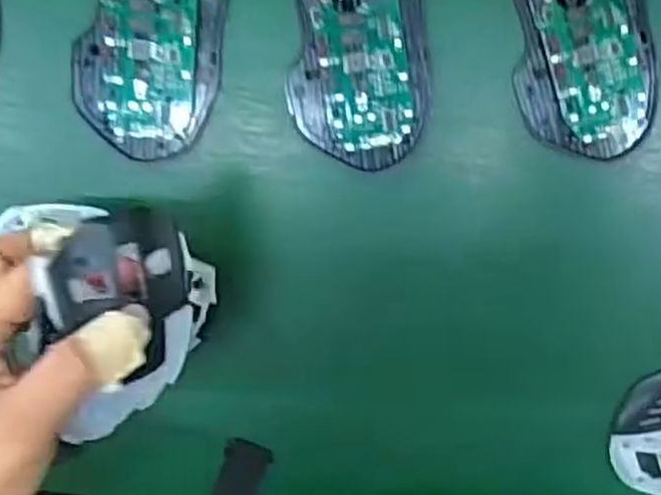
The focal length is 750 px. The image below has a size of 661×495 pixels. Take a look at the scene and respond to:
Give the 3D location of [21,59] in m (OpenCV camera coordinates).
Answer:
(-0.162, -0.100, 0.405)

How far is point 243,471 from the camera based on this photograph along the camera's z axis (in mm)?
443

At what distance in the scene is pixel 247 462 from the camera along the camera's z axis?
1.460ft

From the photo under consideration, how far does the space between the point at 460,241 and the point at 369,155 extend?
116mm

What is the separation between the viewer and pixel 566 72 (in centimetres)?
37.9

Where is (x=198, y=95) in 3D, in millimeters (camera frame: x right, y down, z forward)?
(-69, -80, 396)

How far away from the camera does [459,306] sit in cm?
47.9

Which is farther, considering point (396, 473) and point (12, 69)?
point (396, 473)

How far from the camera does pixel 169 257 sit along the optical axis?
0.994ft

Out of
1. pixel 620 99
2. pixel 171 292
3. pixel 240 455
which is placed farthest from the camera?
pixel 240 455

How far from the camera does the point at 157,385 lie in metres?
0.327

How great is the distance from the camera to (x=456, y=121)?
18.53 inches

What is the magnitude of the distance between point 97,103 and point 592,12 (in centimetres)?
26.0

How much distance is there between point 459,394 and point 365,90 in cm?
20.6

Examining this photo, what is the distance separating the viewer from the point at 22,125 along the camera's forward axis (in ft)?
1.348

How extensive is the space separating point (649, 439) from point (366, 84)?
25.0cm

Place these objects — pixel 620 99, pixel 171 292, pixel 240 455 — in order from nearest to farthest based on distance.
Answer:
1. pixel 171 292
2. pixel 620 99
3. pixel 240 455

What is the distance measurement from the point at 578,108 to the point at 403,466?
240mm

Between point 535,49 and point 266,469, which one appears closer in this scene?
point 535,49

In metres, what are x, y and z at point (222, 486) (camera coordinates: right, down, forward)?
(-0.060, 0.135, 0.439)

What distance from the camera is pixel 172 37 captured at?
1.268ft

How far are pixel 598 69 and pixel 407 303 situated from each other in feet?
0.613

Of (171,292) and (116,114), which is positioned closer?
(171,292)
